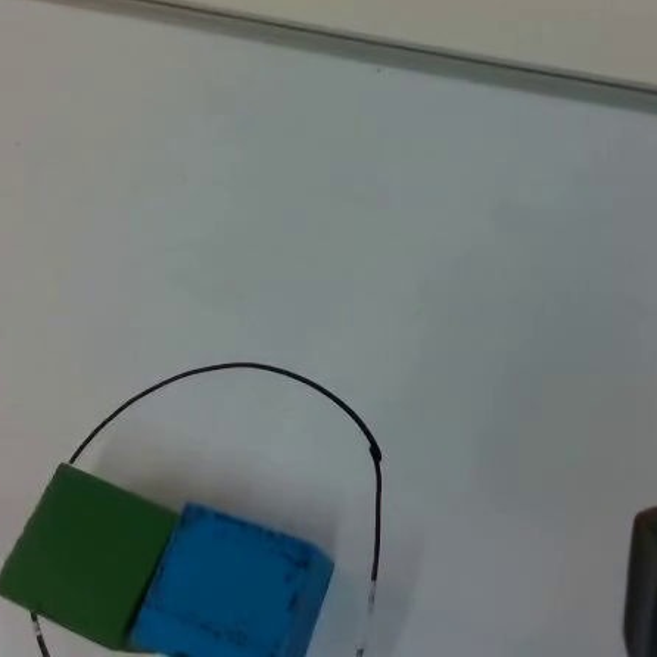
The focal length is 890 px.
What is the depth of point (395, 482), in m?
0.36
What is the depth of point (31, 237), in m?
0.42
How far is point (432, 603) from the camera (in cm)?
33.7
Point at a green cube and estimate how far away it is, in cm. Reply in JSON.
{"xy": [80, 567], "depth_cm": 30.7}
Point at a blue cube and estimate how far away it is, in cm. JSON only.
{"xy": [237, 589], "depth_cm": 29.6}
